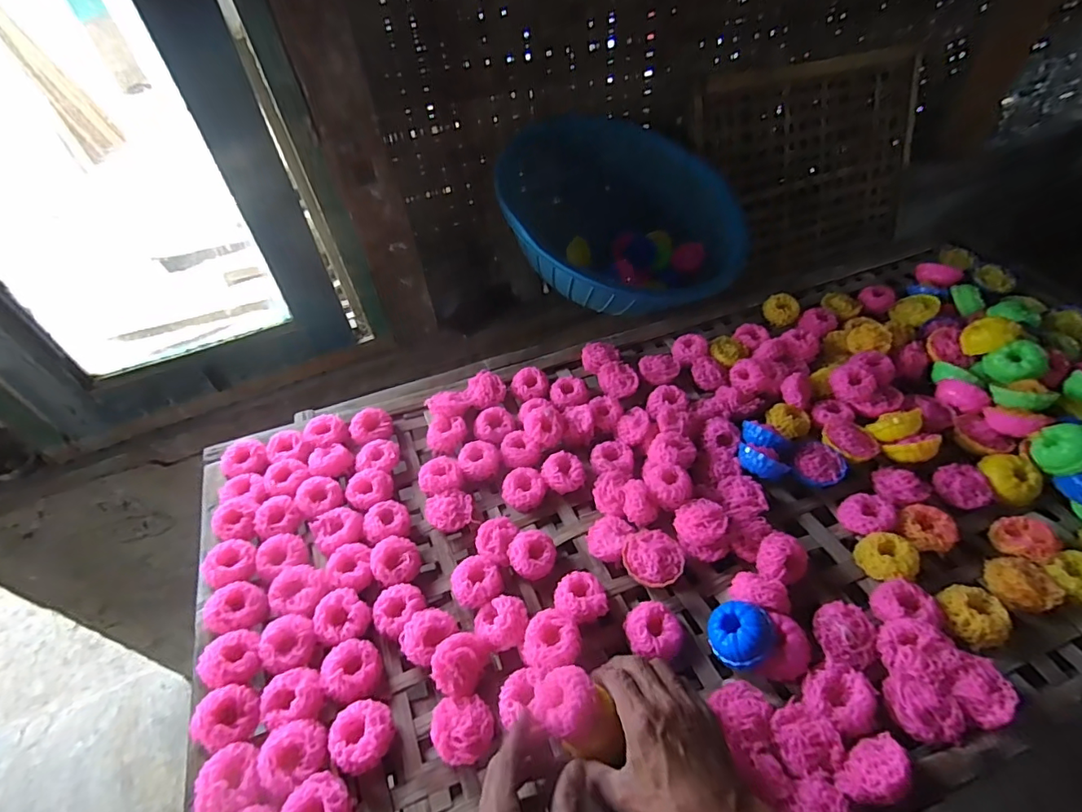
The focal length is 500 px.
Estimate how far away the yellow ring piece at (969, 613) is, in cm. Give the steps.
Opposite edges: (946, 587), (1004, 644)
Real size ≈ 7.4 cm
Apparent size = √((1004 − 946)² + (644 − 587)²) = 81 px
Depth = focal length × real size / apparent size = 500 × 7.4 / 81 = 45.7 cm
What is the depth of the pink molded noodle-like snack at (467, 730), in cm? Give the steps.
Opposite edges: (462, 697), (462, 767)
Real size ≈ 6.2 cm
Apparent size = 767 − 697 = 70 px
Depth = focal length × real size / apparent size = 500 × 6.2 / 70 = 44.3 cm
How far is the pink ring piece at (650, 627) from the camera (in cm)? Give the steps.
Opposite edges: (624, 631), (684, 631)
Real size ≈ 5.9 cm
Apparent size = 684 − 624 = 60 px
Depth = focal length × real size / apparent size = 500 × 5.9 / 60 = 49.2 cm
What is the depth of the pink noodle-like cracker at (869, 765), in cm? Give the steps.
Opposite edges: (835, 774), (912, 774)
Real size ≈ 5.9 cm
Apparent size = 912 − 835 = 77 px
Depth = focal length × real size / apparent size = 500 × 5.9 / 77 = 38.3 cm
